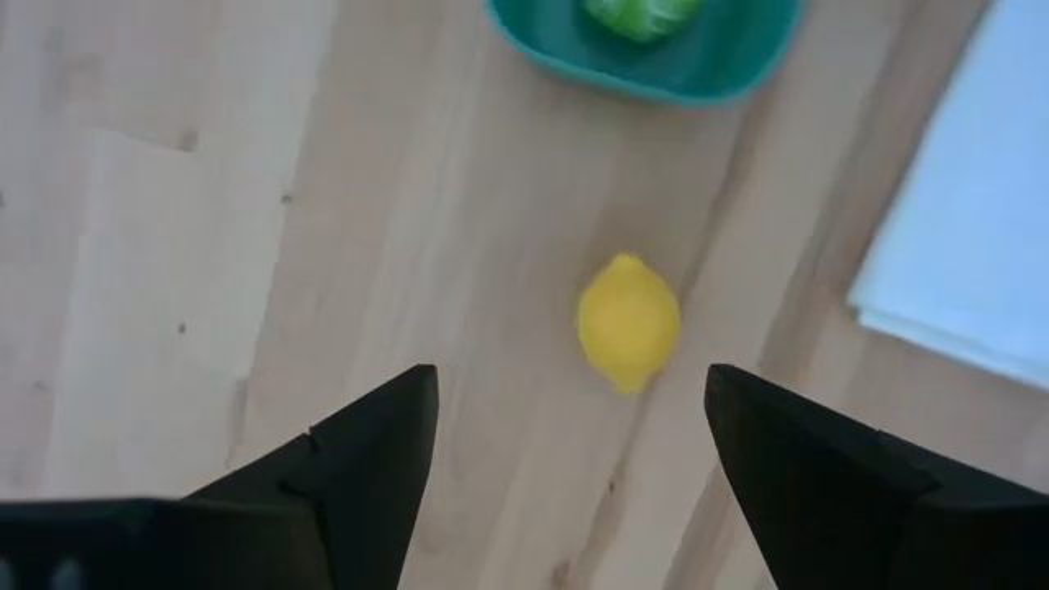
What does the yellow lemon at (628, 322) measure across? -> About 46mm
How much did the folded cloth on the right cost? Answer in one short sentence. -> I can't tell the cloth's price from a photo.
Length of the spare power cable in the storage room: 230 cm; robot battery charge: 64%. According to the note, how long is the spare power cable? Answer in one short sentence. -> The spare power cable is 230 cm long.
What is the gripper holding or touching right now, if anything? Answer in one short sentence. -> The gripper isn't holding anything, as its fingers are open and apart.
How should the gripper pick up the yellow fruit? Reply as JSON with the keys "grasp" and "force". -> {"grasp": "close the two fingers around opposite sides of its middle", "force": "gentle but firm enough that it doesn't slip"}
